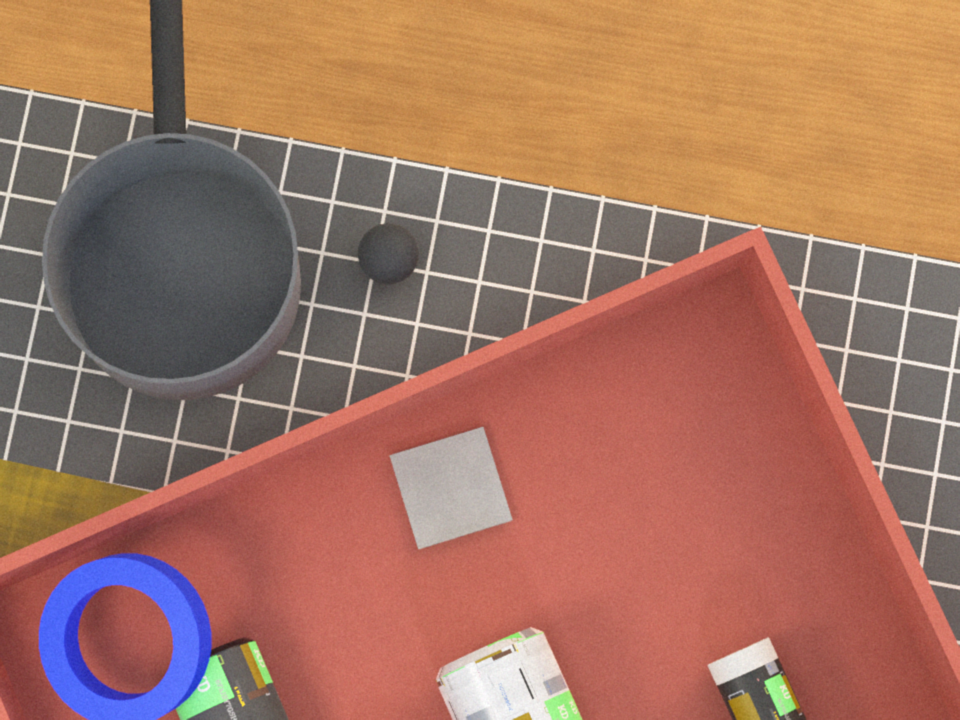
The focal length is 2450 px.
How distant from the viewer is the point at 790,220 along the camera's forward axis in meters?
2.513

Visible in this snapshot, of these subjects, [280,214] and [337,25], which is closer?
[280,214]

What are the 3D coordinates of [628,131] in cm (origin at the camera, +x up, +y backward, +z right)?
(23.5, -252.4, 15.3)

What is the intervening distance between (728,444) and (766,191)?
0.845 metres

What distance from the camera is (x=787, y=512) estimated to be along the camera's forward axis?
5.601 ft

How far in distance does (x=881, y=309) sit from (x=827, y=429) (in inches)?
4.29

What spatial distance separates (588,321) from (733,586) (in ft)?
0.693

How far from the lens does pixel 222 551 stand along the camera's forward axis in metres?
1.693

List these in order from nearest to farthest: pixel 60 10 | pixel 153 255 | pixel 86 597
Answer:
pixel 86 597 → pixel 153 255 → pixel 60 10

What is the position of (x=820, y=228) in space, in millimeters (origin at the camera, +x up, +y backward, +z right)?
(135, -2512, 349)

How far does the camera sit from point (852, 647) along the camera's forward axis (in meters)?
1.693

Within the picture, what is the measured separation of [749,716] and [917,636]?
0.135 meters

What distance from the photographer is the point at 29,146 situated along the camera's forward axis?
1739 millimetres

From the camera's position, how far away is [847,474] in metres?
1.681

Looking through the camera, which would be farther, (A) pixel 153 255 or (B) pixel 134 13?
(B) pixel 134 13

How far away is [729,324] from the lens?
5.668ft

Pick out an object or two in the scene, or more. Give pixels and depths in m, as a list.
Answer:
- pot [173,251]: 1.726 m
- ball [388,253]: 1.690 m

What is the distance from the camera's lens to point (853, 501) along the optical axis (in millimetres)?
1699
